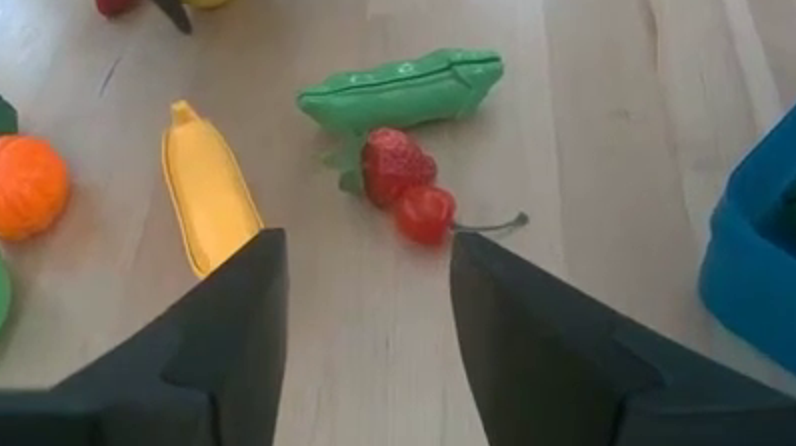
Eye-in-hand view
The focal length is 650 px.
If this photo were printed as a transparency, would the yellow banana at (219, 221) appear on the right or left when viewed face-up? Return JSON.
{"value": "left"}
To help a person at the camera spot the yellow banana, should I tell them it's left or right of the green pea pod? Return JSON.
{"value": "left"}
Reading the picture downward from its upper edge, which comes last, the green pea pod or the yellow banana? Return JSON.
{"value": "the yellow banana"}
